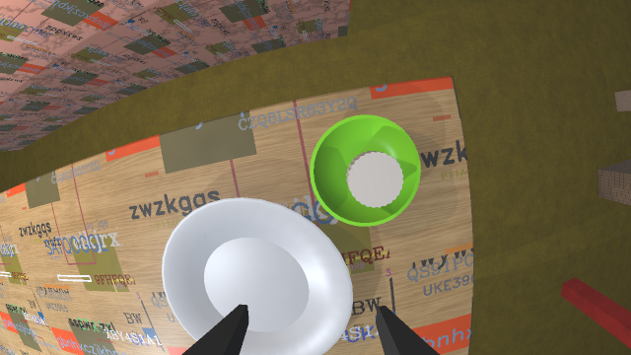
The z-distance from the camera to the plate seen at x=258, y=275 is 262 mm.
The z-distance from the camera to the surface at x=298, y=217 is 236 mm.
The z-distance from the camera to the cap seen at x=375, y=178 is 218 mm.
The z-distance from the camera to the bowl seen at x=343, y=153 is 245 mm.
